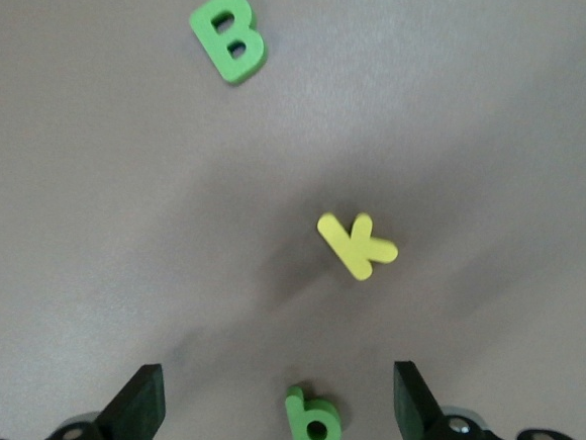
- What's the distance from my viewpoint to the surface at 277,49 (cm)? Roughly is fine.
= 17
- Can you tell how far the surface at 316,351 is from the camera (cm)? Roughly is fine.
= 19
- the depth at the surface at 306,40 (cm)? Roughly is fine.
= 16
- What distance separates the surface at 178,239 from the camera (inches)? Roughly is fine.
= 7
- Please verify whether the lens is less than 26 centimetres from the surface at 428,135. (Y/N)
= Y
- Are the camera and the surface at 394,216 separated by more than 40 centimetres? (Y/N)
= N
